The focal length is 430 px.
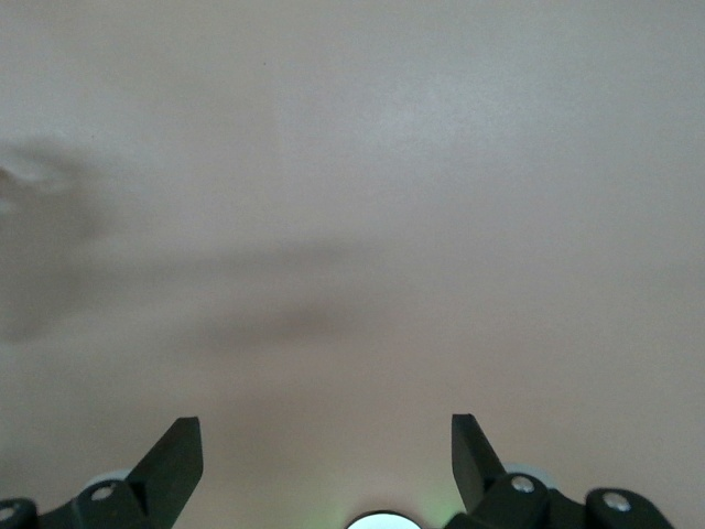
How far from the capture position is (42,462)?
672 mm

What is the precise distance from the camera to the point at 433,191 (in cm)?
55.6

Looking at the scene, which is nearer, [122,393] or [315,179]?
[315,179]

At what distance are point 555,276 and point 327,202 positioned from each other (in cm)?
32.3

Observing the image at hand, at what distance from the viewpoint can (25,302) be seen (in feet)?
2.011

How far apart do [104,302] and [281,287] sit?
0.260 meters

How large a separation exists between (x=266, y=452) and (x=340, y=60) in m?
0.570

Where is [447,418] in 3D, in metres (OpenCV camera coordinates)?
(0.137, 0.225, 0.629)

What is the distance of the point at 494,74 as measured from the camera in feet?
1.708

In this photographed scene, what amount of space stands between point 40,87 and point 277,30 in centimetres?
31.9

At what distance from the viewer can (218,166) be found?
1.838 feet

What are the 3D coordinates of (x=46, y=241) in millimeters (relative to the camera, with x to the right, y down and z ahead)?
(-433, -34, 592)

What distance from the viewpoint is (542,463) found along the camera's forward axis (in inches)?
25.12

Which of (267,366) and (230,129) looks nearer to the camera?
(230,129)

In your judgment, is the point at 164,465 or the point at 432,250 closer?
the point at 164,465

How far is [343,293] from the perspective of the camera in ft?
1.945

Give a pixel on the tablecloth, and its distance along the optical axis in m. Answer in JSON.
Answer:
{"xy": [353, 219], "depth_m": 0.569}

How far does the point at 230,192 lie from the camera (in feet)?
1.861
